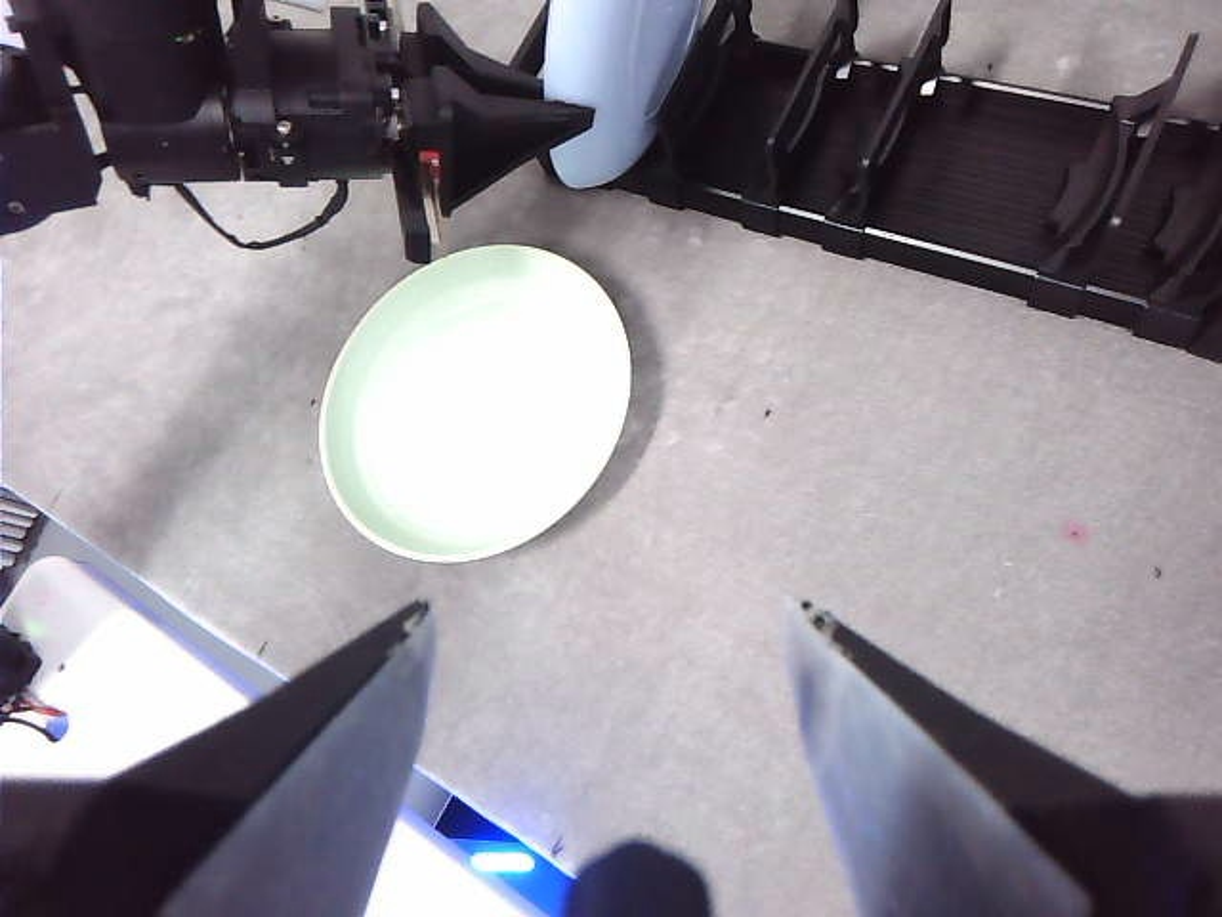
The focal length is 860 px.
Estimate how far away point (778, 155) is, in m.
0.457
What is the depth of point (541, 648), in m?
0.465
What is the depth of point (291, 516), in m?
0.542
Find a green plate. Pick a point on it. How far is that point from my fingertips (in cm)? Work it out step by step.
Where the fingertips would meet: pixel (625, 622), depth: about 13.4 cm
Green plate: pixel (482, 383), depth: about 53.0 cm
Ahead = object depth - fingertip depth = 53.0 - 13.4 = 39.6 cm
Right of the fingertips: about -8.9 cm
Down from the fingertips: about -7.1 cm
Total distance = sqrt(ahead^2 + right^2 + down^2) = sqrt(39.6^2 + (-8.9)^2 + (-7.1)^2) = 41.2 cm
